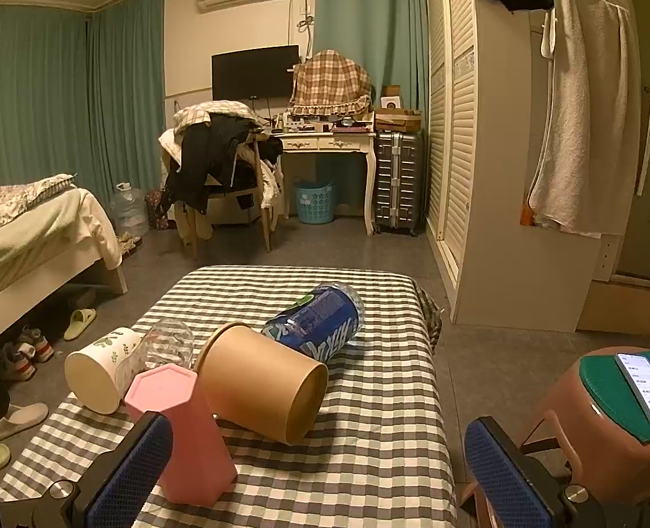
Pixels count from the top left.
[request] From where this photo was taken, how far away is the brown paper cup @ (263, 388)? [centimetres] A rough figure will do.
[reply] Maybe 24 centimetres.
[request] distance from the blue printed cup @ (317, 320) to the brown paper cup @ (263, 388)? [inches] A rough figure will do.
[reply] 4 inches or so.
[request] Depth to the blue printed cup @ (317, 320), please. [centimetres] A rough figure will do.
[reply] Looks like 33 centimetres.
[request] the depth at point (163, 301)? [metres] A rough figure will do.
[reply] Close to 0.50 metres.
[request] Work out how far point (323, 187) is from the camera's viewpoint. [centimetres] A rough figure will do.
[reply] Its depth is about 253 centimetres.
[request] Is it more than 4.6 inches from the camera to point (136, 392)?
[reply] Yes.
